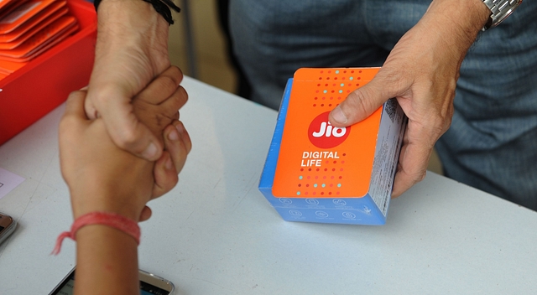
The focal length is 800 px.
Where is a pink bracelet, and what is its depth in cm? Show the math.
Location: (100, 220)
Endpoints: (59, 234), (135, 221)
Apparent size = √((135 - 59)² + (234 - 221)²) = 77 px
Real size ≈ 6.5 cm
Distance from the camera = focal length × real size / apparent size = 800 × 6.5 / 77 = 67.5 cm
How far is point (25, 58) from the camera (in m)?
0.937
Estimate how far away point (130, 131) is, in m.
0.717
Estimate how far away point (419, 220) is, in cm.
82.9
